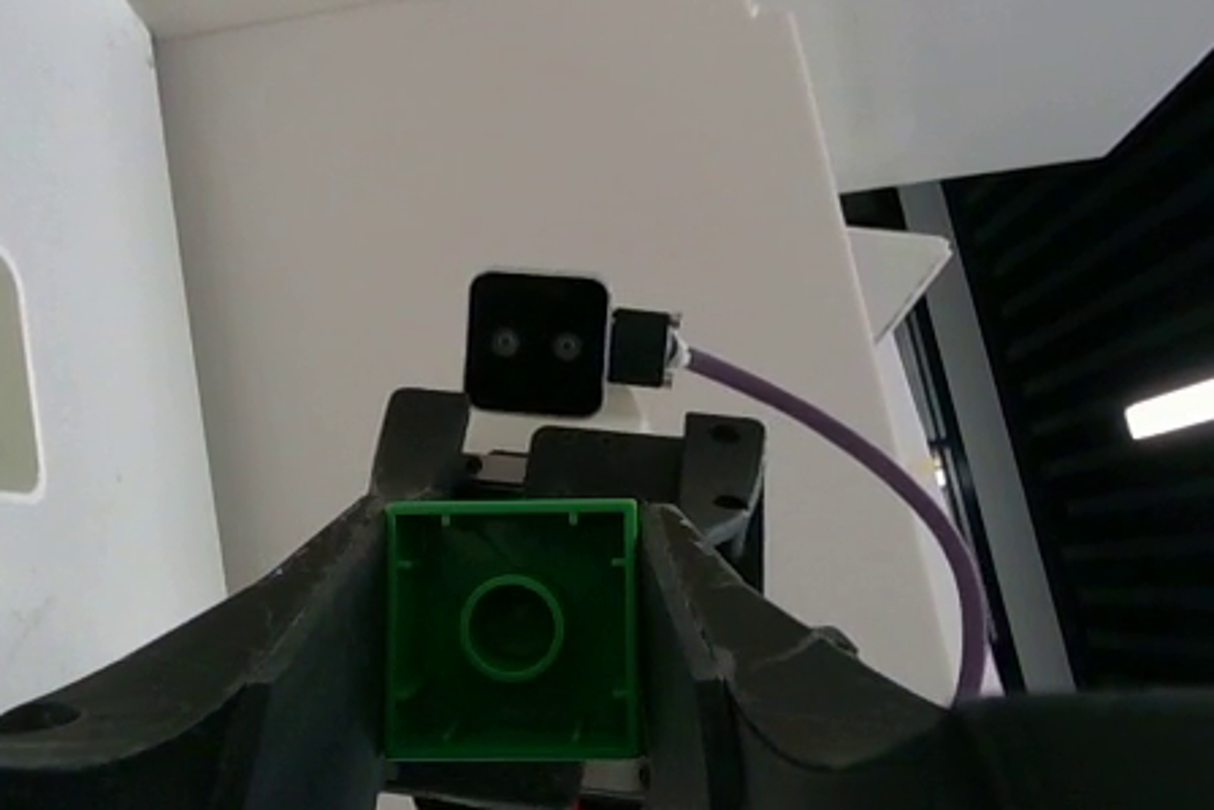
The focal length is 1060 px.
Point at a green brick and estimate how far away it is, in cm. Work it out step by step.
Location: (510, 594)
Edge pixels: (513, 502), (513, 759)
Size in the image = 759 - 502 = 257 px
Physical size: about 3.1 cm
Distance = focal length * physical size / size in the image = 1060 * 3.1 / 257 = 12.8 cm
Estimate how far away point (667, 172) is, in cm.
89.8
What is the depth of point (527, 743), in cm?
12.6
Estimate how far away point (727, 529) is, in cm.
23.7
